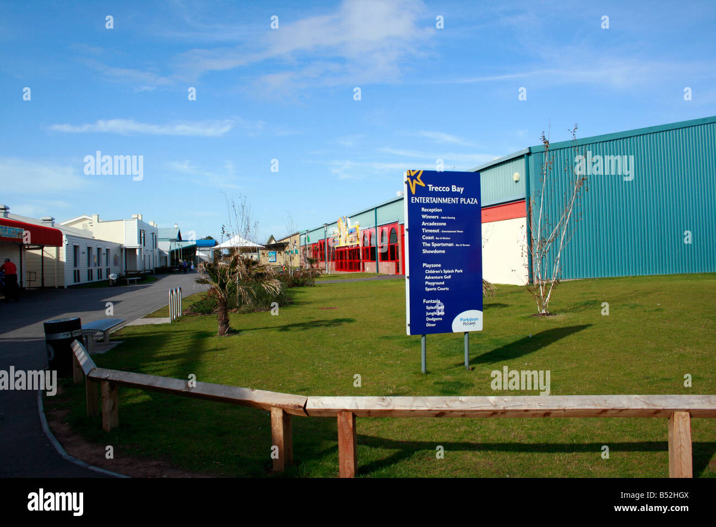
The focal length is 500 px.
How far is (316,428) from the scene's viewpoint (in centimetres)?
528

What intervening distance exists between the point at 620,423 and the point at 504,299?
39.6 ft

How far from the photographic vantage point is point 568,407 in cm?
348

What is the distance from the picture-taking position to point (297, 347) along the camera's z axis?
983 centimetres

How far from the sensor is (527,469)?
158 inches

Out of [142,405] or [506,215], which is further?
[506,215]

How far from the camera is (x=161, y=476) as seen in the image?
13.5ft

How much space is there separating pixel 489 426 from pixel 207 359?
215 inches

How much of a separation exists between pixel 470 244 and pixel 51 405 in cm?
613

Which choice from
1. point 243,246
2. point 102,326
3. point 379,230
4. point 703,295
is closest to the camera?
point 102,326

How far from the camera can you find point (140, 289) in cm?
2906

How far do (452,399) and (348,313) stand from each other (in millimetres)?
11464

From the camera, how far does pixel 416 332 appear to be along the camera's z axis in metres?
7.32

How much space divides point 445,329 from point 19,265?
92.8 ft

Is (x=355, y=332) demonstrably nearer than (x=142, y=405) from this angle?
No

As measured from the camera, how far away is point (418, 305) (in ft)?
24.0

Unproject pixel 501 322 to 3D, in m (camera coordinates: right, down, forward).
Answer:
(3.42, 1.40, 11.87)

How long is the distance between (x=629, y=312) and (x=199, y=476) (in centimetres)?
1060

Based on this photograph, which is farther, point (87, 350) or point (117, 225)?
point (117, 225)

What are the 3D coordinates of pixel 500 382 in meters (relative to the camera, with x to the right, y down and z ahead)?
(1.93, 1.60, 6.71)

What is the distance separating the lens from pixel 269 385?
22.9 ft

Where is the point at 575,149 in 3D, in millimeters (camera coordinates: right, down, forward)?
(9162, -4796, 20984)
